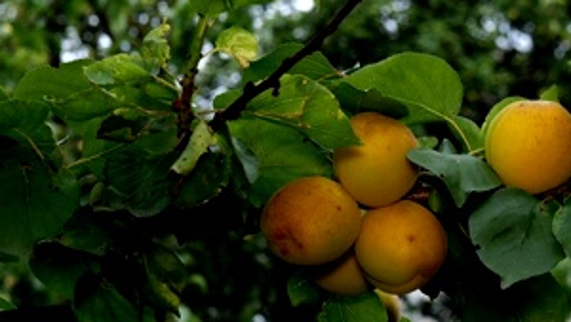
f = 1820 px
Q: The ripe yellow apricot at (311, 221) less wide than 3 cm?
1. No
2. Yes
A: 1.
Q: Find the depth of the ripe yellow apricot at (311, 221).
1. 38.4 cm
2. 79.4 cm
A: 2.
